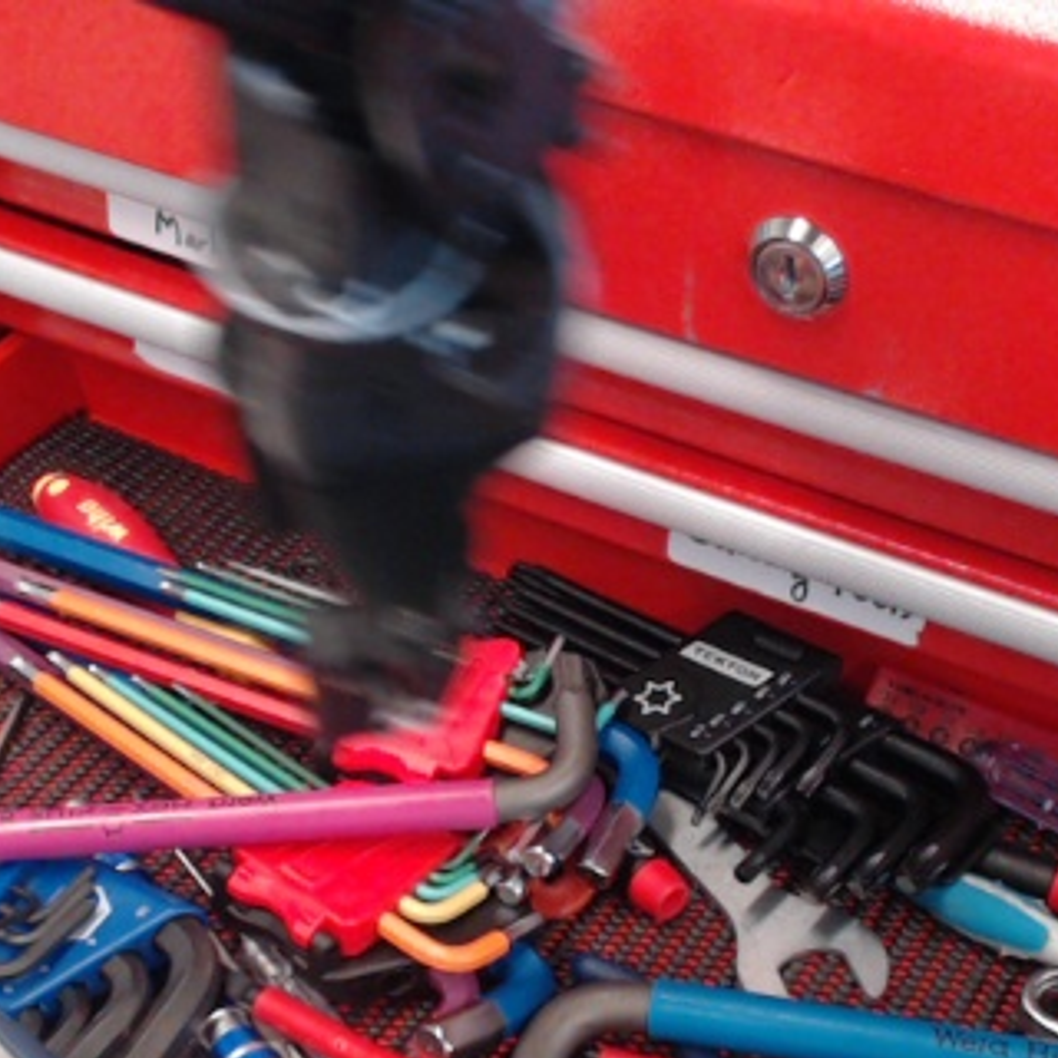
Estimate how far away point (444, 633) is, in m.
0.310
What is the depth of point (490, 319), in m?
0.296
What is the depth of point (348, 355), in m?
0.292
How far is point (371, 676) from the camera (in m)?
0.322
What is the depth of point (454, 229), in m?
0.267
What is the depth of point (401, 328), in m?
0.281
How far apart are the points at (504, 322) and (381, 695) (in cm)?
6.6
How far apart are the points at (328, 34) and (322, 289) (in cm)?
5.9
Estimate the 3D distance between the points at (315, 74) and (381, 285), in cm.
3.4
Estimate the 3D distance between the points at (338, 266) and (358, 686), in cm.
7.4
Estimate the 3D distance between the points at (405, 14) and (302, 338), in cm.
6.4
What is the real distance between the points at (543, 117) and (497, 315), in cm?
3.7
